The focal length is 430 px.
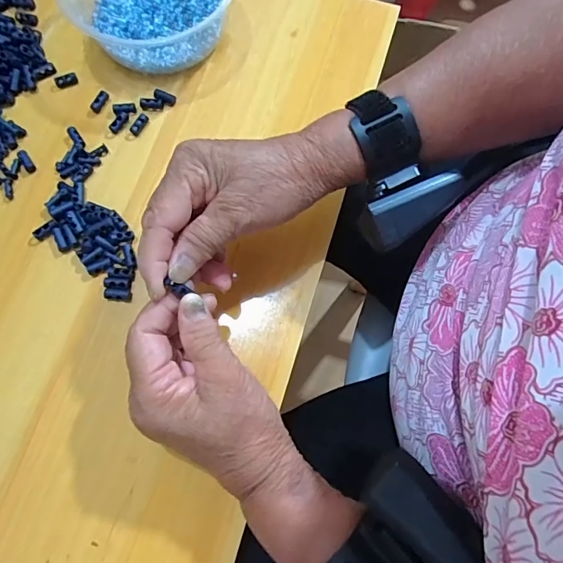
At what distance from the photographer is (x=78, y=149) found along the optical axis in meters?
0.35

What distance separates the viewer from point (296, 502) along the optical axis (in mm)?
237

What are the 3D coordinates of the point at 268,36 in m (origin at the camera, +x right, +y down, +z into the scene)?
(-0.012, -0.225, 0.399)

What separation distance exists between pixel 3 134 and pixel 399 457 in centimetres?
38.4

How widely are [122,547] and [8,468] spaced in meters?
0.09

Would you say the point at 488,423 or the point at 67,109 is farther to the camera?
the point at 67,109

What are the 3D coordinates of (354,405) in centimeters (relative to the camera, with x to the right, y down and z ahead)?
(6.2, 10.5, 36.9)

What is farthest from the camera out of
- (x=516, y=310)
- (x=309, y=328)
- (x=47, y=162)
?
(x=309, y=328)

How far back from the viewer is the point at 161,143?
364 mm

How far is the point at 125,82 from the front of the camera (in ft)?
1.23

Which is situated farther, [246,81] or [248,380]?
[246,81]

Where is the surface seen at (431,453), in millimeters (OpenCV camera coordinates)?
(93, 107, 269)

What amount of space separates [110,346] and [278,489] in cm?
16.2

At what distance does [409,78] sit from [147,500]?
0.32 m

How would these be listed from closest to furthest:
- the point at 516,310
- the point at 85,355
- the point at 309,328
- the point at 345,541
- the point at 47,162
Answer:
the point at 516,310 → the point at 345,541 → the point at 85,355 → the point at 47,162 → the point at 309,328

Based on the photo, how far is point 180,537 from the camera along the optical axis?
284 mm

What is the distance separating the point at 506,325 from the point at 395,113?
0.14m

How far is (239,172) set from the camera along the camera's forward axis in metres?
0.25

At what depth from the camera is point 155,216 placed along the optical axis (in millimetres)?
246

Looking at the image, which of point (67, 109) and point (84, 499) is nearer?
point (84, 499)

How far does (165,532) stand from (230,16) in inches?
16.84

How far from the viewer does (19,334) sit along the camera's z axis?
32.0 centimetres

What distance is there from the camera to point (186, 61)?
37.4 cm
